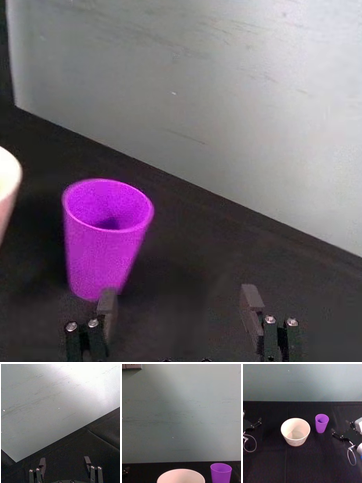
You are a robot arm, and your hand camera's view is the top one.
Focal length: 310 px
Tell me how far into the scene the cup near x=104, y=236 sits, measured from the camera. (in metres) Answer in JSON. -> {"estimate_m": 0.192}
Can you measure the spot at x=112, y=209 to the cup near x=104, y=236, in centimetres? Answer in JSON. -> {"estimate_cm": 6.1}
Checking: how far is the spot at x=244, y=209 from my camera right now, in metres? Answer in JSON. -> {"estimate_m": 0.424}
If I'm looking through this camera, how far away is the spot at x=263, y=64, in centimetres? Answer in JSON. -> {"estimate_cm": 63.6}
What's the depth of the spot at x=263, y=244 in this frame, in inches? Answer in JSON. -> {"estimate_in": 14.6}
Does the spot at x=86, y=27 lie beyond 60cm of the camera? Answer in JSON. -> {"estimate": true}
